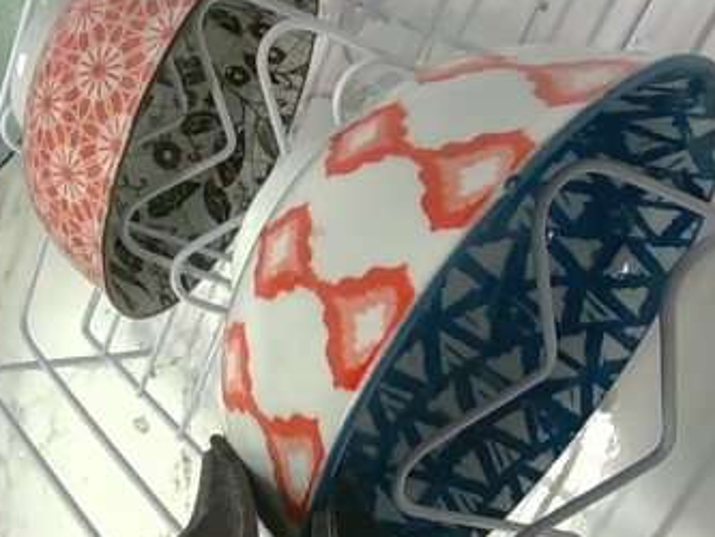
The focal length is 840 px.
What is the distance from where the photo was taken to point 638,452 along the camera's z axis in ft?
0.76

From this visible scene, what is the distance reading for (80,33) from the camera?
20.3cm

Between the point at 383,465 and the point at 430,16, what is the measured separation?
17.5 centimetres

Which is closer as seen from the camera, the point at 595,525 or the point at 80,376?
the point at 595,525

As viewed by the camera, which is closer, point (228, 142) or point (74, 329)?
point (228, 142)

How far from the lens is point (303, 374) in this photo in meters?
0.11

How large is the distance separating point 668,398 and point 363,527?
0.15m

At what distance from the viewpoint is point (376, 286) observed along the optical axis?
109 mm

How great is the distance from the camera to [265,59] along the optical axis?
245mm

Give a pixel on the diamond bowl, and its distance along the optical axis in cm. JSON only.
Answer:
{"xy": [355, 314], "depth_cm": 11.0}

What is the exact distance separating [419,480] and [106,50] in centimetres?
12.2

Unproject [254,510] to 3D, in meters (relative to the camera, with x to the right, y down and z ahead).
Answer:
(-0.015, 0.034, 0.115)

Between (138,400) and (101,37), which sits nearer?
(101,37)

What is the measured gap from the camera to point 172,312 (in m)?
0.36

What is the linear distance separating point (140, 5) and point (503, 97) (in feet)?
0.37

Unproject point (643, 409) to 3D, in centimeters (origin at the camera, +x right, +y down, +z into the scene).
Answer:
(7.9, 3.9, 23.3)

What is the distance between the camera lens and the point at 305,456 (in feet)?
0.37

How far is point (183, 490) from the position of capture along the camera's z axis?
34.8 cm
